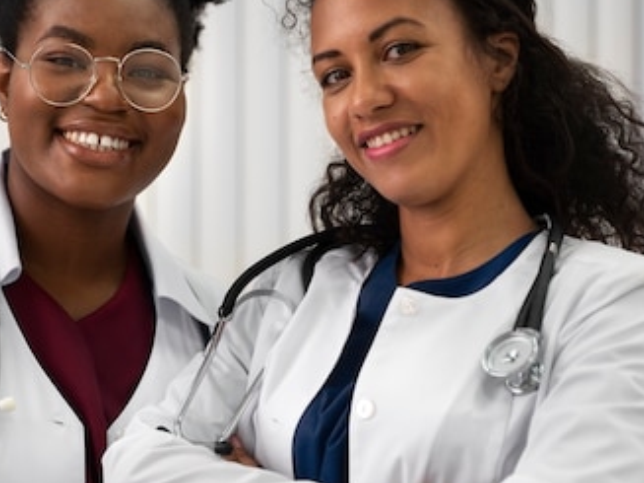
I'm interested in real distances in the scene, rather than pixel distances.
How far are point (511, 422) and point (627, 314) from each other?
0.17m

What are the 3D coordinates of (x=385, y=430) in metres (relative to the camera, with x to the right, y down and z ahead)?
(0.07, 0.21, 1.33)

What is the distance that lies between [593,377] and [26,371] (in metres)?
0.74

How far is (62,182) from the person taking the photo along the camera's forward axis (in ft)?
5.30

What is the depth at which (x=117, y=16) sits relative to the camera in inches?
63.4

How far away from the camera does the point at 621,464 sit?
1.23m

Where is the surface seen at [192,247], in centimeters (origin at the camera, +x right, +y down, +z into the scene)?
(-29, 1, 269)

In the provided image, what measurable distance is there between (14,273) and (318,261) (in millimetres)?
410

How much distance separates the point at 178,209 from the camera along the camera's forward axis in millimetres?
2673

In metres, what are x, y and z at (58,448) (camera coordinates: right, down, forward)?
(-0.34, 0.26, 1.52)

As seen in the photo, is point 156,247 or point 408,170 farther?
point 156,247

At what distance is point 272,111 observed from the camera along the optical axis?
8.83ft

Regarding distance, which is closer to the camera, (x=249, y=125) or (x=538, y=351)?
(x=538, y=351)

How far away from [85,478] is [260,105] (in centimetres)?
132

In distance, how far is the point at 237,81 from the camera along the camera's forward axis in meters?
2.70

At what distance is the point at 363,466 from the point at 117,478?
288 mm

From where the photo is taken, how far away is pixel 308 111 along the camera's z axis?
2698mm

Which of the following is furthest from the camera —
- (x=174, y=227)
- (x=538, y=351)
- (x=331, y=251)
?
(x=174, y=227)

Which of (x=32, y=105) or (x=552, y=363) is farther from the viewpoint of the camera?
(x=32, y=105)

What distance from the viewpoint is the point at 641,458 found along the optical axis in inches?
49.2

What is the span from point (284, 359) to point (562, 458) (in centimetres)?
39

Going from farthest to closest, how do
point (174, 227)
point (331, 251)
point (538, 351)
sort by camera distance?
point (174, 227) → point (331, 251) → point (538, 351)

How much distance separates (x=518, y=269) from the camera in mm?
1407
